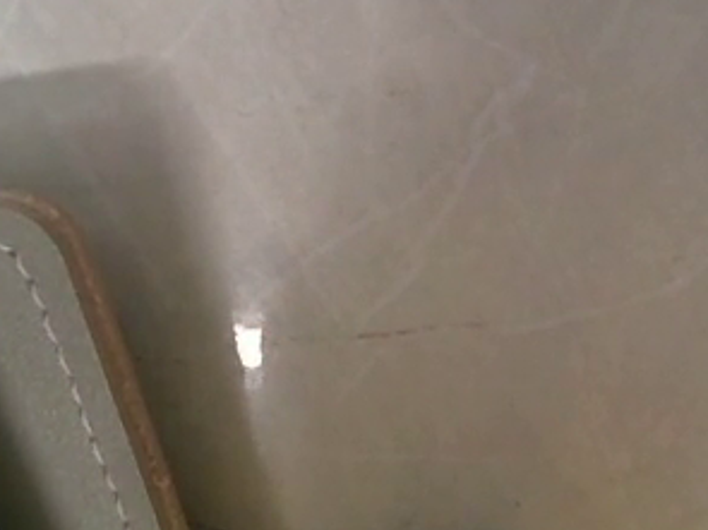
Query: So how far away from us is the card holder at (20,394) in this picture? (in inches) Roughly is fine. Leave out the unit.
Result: 3
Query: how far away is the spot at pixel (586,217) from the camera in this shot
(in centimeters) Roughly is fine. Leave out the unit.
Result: 7
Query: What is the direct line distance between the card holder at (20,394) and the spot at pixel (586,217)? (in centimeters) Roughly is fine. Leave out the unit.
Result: 5
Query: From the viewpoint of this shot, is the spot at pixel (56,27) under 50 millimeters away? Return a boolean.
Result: false
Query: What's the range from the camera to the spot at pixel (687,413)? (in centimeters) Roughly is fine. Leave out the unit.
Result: 8
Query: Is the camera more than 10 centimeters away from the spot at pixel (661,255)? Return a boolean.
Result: false
